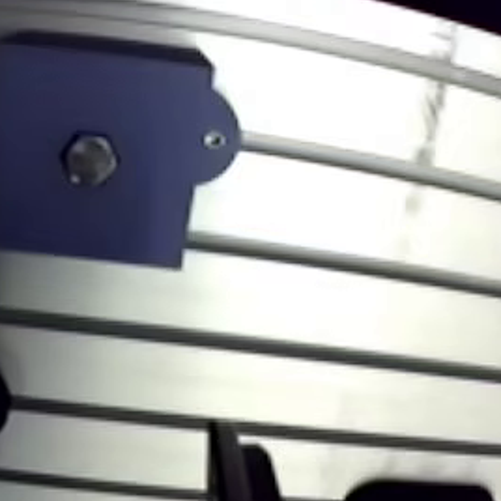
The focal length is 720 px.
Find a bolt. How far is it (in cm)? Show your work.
Pixel: (90, 159)
Edges: (64, 160), (116, 160)
Size in pixels = 116 - 64 = 52 px
Physical size ≈ 1.8 cm
Depth = focal length × physical size / size in pixels = 720 × 1.8 / 52 = 24.9 cm
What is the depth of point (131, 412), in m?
0.376
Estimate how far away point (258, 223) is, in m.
0.320
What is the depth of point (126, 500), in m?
0.401
